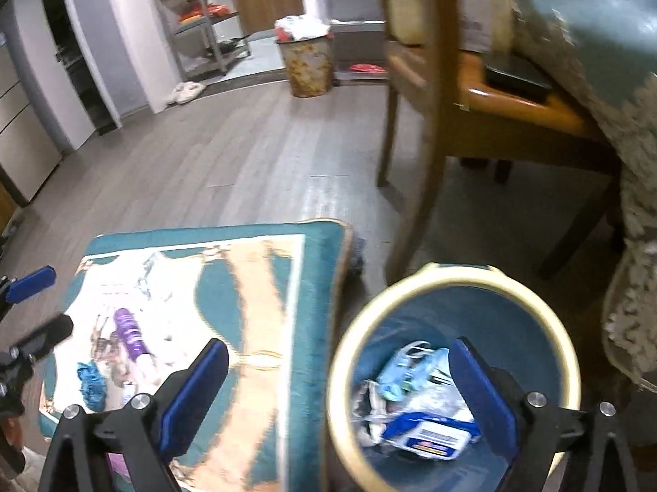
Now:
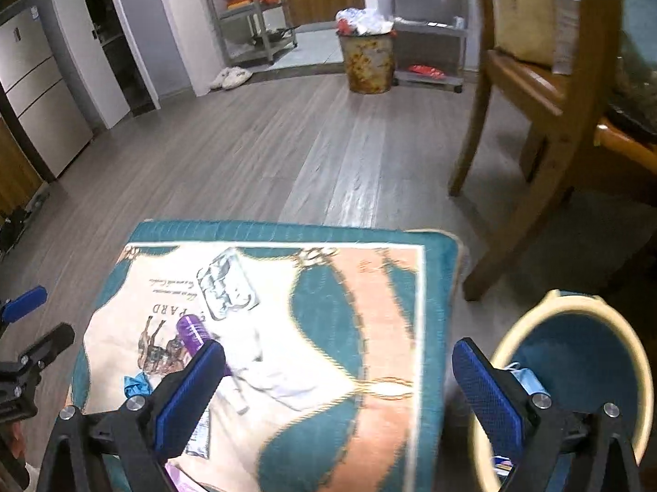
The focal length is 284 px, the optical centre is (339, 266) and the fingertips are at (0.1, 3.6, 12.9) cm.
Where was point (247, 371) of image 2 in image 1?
[160, 349]
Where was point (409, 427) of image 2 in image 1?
[279, 395]
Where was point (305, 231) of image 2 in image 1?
[210, 232]
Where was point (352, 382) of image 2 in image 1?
[235, 355]
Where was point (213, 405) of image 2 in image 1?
[137, 379]
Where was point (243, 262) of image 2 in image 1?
[163, 263]
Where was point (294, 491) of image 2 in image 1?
[193, 450]
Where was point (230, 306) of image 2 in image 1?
[152, 299]
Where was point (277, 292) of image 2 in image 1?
[186, 285]
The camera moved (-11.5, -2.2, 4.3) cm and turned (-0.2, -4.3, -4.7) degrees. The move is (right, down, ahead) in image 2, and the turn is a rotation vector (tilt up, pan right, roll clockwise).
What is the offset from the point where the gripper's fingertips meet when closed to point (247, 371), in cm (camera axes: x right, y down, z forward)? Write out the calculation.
Match in image 1: (160, 349)
Lens distortion: too large to triangulate
Depth: about 27.5 cm
Right of the camera: about -9.7 cm
Down from the camera: about 11.1 cm
Offset = (right, down, depth) - fingertips = (-9.7, 11.1, 27.5) - (0.1, 3.6, 12.9) = (-9.8, 7.5, 14.6) cm
Between the fingers? no
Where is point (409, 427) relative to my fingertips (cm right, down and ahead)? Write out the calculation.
Match in image 1: (279, 395)
Lens distortion: too large to triangulate
Depth: about 22.4 cm
Right of the camera: about 6.4 cm
Down from the camera: about 14.8 cm
Offset = (right, down, depth) - fingertips = (6.4, 14.8, 22.4) - (0.1, 3.6, 12.9) = (6.3, 11.2, 9.5) cm
Between the fingers? no
